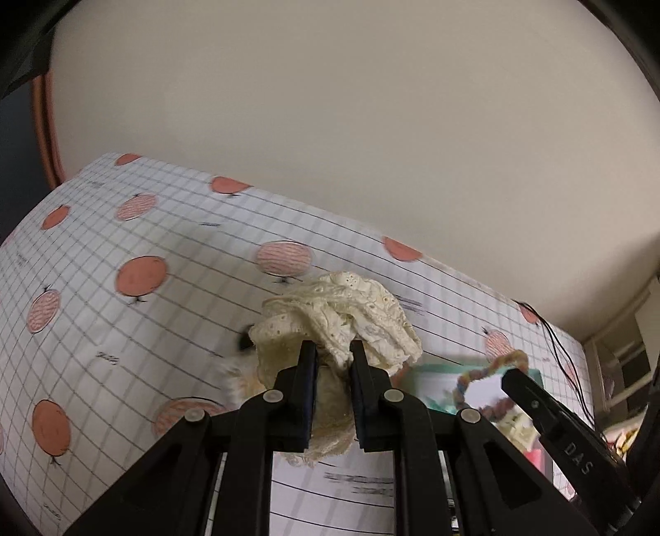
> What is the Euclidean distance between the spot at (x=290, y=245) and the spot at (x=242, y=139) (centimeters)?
23.0
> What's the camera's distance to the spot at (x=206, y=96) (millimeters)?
335
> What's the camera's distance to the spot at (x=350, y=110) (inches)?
12.5
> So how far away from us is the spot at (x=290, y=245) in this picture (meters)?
0.321
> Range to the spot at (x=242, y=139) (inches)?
14.6
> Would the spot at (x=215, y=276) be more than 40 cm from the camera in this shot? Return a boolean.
false
